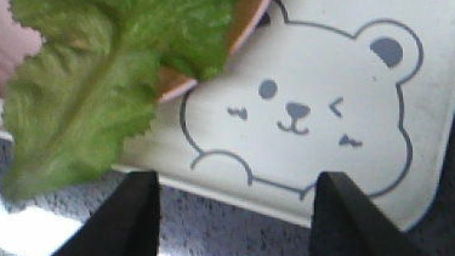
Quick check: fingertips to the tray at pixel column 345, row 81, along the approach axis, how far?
17.7 centimetres.
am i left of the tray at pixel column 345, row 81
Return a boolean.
True
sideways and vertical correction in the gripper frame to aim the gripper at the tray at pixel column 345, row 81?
5.4 centimetres right; 4.5 centimetres down.
